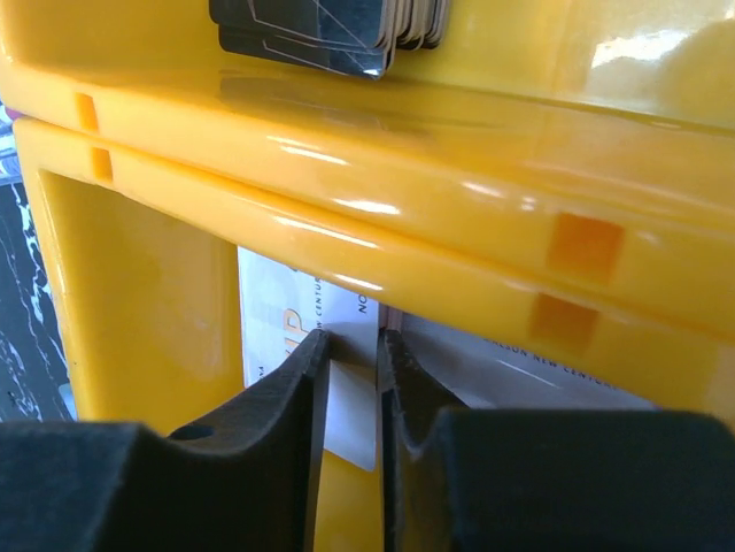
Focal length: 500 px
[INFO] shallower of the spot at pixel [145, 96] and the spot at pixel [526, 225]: spot at pixel [526, 225]
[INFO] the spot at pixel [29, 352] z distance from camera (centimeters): 38.0
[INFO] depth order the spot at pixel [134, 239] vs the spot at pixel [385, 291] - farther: spot at pixel [134, 239]
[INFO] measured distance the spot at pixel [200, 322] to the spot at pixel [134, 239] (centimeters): 3.8
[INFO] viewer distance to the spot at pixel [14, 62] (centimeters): 10.0
